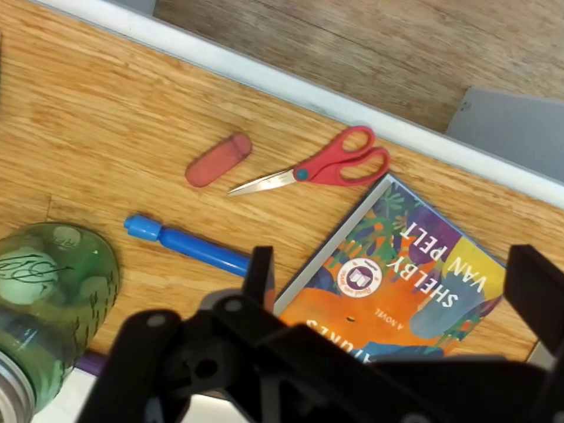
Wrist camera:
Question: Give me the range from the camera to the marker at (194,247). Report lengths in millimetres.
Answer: Estimated at 367 mm.

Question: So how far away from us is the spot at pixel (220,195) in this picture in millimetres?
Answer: I'd say 366 mm.

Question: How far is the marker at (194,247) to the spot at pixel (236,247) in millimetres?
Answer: Best guess: 37 mm.

